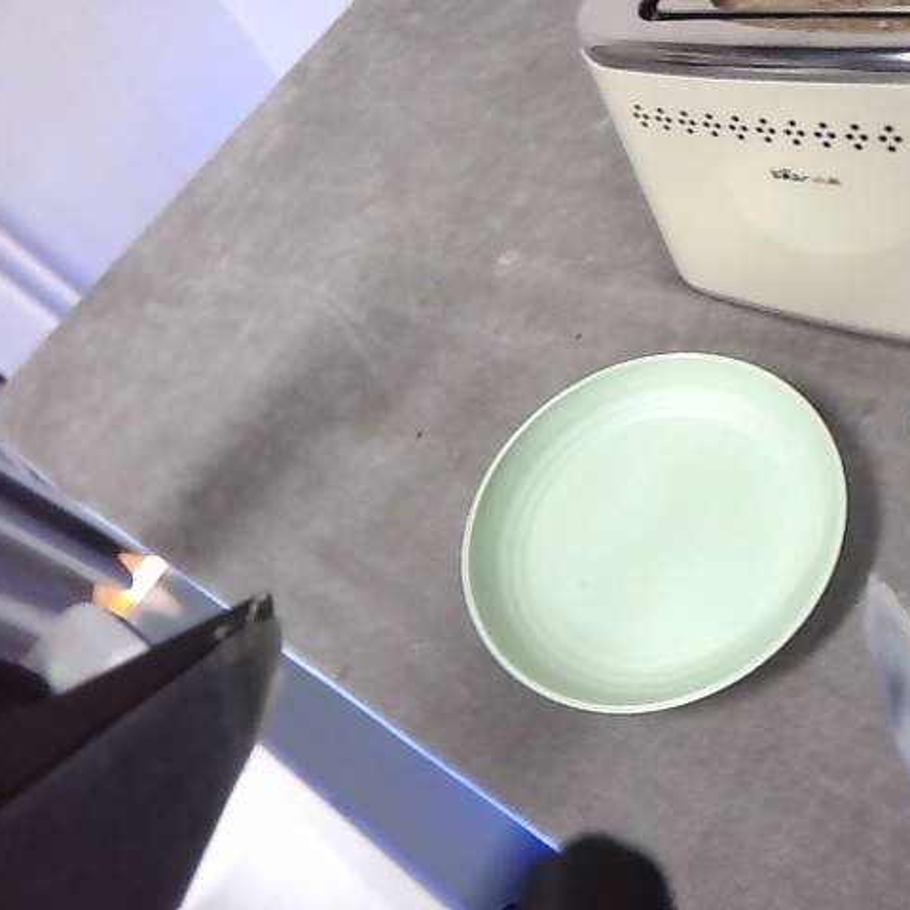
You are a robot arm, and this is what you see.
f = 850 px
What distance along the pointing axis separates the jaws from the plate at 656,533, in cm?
about 27.9 cm

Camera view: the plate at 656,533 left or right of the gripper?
right

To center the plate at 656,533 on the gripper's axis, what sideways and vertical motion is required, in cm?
3.9 cm right, then 12.6 cm down

